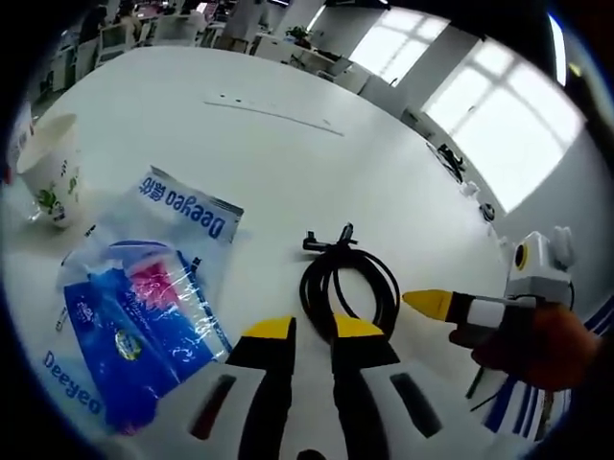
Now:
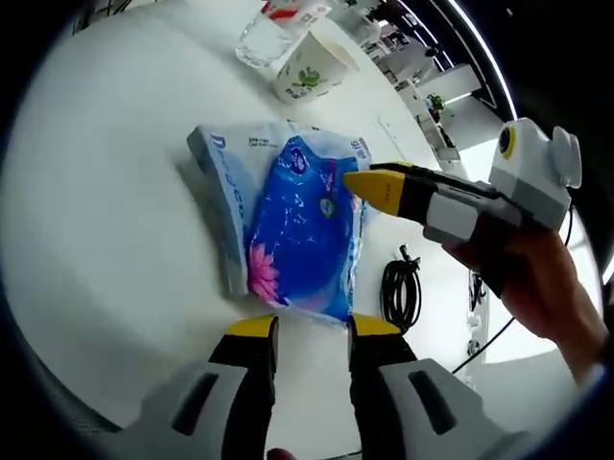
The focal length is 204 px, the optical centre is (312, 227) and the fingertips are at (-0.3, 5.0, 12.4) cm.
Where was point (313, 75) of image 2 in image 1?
[43, 195]
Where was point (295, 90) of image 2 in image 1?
[55, 214]
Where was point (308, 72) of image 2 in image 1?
[40, 197]
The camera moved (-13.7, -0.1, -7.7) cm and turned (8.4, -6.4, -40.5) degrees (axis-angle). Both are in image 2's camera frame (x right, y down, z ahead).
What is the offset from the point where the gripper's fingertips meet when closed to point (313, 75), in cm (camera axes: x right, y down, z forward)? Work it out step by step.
Same point in image 1: (43, 195)
Lens distortion: too large to triangulate
Depth by eye ≈ 14.8 cm
Right of the camera ≈ 0.0 cm
Down from the camera ≈ -14.0 cm
From the fingertips = (right, down, depth) - fingertips = (0.0, -14.0, 14.8) - (-0.3, 5.0, 12.4) = (0.3, -19.0, 2.4) cm
Would the fingertips close on that exact spot? no
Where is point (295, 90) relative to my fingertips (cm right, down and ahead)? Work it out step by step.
Same point in image 1: (55, 214)
Lens distortion: too large to triangulate
Depth by eye ≈ 16.8 cm
Right of the camera ≈ -1.8 cm
Down from the camera ≈ -13.6 cm
From the fingertips = (right, down, depth) - fingertips = (-1.8, -13.6, 16.8) - (-0.3, 5.0, 12.4) = (-1.5, -18.6, 4.4) cm
Would the fingertips close on that exact spot? no
